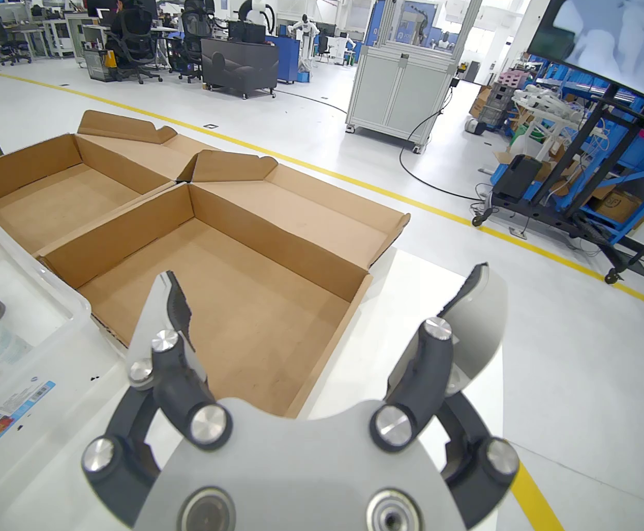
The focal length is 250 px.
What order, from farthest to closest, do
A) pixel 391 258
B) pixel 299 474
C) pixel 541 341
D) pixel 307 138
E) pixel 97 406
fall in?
pixel 307 138 > pixel 541 341 > pixel 391 258 > pixel 97 406 > pixel 299 474

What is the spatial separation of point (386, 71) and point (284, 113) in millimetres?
1337

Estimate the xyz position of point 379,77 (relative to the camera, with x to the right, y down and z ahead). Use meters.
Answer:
(0.594, -1.956, 2.434)

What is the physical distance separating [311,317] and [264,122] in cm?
290.8

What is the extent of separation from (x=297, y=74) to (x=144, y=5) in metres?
2.668

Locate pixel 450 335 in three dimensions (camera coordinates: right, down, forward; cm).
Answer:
(4.3, 2.4, 8.4)

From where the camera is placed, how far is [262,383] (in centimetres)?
27.1

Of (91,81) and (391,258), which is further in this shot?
(91,81)

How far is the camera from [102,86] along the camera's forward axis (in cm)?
284.5

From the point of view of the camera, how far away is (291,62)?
414.1cm

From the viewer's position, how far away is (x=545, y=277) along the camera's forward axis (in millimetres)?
1457

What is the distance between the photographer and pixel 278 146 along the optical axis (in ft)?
7.210

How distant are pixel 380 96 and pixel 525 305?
2427 millimetres

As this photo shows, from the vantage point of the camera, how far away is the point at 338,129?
286.8 cm

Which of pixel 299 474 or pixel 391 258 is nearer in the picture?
pixel 299 474

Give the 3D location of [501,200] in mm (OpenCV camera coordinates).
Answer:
(1277, -460, 1725)

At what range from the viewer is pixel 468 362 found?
3.44 inches

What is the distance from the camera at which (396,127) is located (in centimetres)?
250.2

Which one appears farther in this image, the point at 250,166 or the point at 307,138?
the point at 307,138

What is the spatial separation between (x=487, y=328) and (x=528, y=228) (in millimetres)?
2347

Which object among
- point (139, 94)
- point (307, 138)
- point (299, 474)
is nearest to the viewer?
point (299, 474)

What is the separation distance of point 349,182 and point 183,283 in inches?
68.24

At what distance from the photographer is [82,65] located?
11.228 feet
